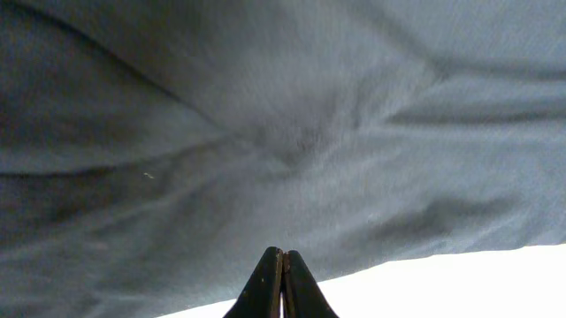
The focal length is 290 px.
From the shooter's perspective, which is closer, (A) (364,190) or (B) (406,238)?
(A) (364,190)

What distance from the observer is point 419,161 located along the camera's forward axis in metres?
0.174

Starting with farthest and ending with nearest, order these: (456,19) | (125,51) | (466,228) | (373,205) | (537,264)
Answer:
(537,264), (466,228), (373,205), (456,19), (125,51)

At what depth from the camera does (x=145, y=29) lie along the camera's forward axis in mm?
110

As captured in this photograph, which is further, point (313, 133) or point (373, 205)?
point (373, 205)

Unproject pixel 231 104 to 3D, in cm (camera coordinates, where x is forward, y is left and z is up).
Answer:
(13.2, 2.4, 2.5)

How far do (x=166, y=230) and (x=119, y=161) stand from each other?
0.044 metres

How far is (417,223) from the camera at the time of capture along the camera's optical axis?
194 millimetres

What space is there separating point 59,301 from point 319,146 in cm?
16.0

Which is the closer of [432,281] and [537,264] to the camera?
[432,281]

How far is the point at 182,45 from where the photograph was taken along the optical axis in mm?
116

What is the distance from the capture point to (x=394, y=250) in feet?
0.650

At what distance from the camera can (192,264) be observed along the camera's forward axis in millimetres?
161

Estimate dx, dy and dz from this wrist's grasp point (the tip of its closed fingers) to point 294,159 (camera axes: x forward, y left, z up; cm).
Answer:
(5.6, -0.6, 3.4)

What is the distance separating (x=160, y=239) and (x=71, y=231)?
0.040 meters

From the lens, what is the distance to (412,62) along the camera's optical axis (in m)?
0.146

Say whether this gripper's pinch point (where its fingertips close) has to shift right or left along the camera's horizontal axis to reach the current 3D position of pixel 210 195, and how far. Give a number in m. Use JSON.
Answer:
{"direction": "left", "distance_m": 0.036}

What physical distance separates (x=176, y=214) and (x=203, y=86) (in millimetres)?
67

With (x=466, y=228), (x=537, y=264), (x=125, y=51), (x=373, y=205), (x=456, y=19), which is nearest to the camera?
(x=125, y=51)

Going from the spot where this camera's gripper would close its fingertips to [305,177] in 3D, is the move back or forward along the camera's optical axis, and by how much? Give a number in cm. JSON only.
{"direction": "forward", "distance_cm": 6.2}

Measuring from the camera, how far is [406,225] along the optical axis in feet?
0.631

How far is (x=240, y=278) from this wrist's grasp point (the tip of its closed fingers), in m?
0.091

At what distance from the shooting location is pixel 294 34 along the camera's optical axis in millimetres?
126

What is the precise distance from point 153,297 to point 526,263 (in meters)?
0.305

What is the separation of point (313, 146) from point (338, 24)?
0.194 ft

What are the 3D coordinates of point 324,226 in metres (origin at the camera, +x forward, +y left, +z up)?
(0.175, -0.025, -0.041)

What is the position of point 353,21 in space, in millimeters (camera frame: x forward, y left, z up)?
(130, -32, 63)
